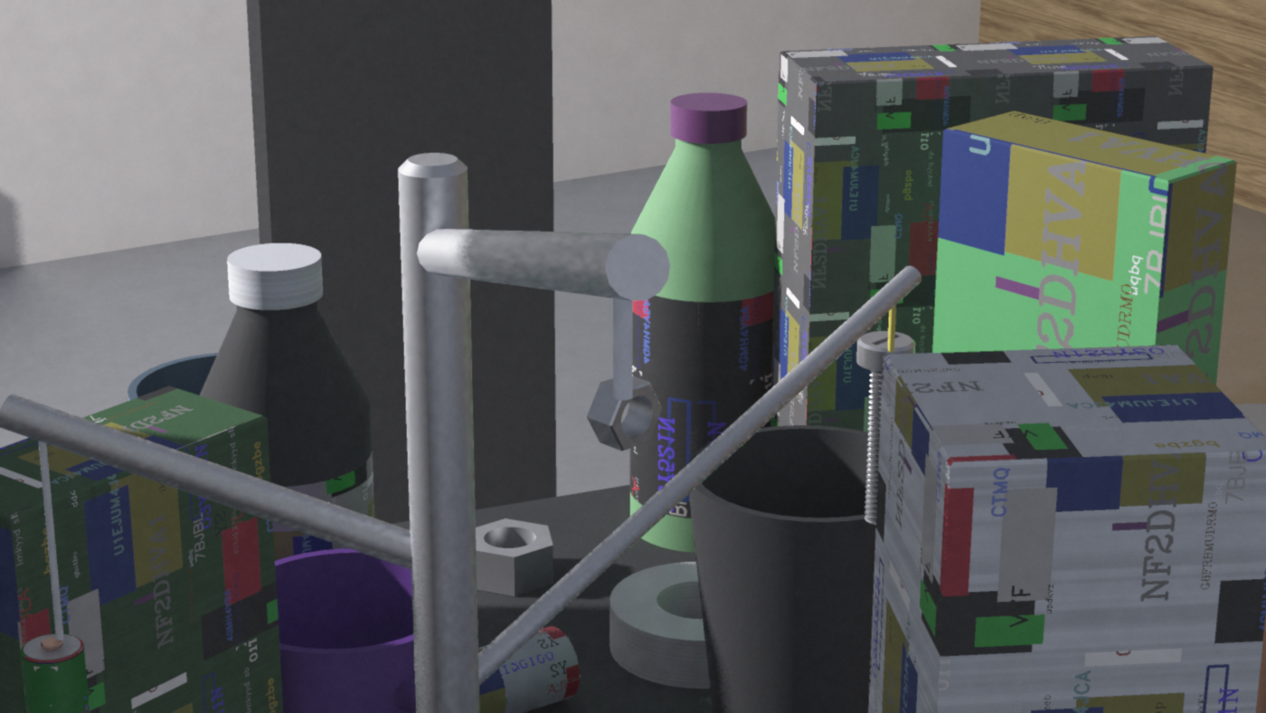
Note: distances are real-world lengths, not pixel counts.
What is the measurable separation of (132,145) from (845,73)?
332.3 centimetres

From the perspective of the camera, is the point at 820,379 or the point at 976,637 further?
the point at 820,379

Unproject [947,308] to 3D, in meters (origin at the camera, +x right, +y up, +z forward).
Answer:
(0.110, 0.017, 0.819)

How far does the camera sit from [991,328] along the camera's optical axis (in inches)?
31.75

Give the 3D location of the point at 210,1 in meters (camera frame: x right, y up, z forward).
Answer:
(-0.727, 0.610, 4.023)

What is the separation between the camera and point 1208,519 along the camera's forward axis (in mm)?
494

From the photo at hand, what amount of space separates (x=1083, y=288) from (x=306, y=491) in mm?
263

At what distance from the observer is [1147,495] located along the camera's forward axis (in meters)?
0.491

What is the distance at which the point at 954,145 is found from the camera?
2.623 ft

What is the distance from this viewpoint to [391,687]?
67.8 cm

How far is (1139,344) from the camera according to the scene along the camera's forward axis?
2.499 ft

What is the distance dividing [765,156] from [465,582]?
13.765ft

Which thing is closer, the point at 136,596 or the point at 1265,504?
the point at 1265,504

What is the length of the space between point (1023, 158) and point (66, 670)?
0.381 meters

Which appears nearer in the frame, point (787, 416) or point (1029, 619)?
point (1029, 619)

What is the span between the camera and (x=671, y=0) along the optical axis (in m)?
4.504

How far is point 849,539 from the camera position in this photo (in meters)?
0.712

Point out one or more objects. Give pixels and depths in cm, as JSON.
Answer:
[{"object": "bottle", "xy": [703, 299], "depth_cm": 90.9}]
